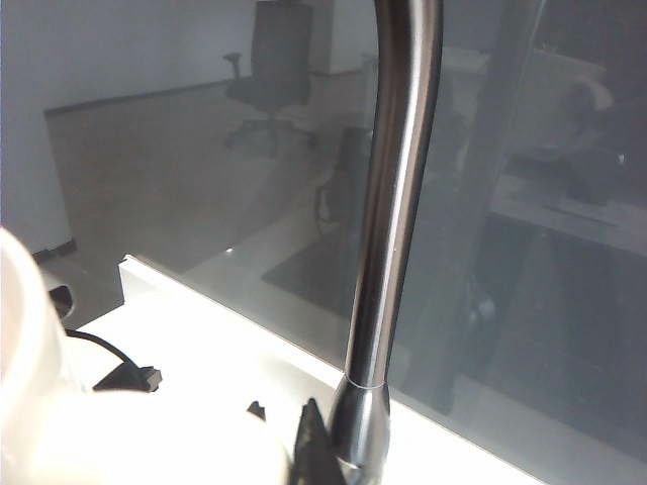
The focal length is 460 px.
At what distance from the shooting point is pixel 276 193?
13.14 inches

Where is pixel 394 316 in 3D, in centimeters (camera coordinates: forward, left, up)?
(23.3, -3.3, -3.8)

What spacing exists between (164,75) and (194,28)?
50 millimetres

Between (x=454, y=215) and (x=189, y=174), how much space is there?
222mm

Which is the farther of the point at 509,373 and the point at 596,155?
the point at 509,373

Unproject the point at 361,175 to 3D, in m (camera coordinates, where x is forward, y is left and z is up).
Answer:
(0.290, -0.020, 0.042)

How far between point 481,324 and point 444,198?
0.084m

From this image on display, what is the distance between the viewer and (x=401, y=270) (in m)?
0.220

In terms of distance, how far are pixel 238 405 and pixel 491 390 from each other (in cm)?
21.8

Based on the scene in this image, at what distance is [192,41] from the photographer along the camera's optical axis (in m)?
0.328

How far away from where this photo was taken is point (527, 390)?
28.7 cm

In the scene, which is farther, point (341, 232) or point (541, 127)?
point (341, 232)

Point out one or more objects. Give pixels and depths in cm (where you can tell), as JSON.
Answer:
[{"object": "mug", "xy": [31, 403]}, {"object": "steel faucet", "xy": [389, 253], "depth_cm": 21.1}]

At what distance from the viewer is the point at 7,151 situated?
545mm

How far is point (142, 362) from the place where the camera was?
43.9 cm

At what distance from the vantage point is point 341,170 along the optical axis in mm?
297

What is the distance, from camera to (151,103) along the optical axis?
373 millimetres

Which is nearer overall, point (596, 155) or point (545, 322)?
point (596, 155)
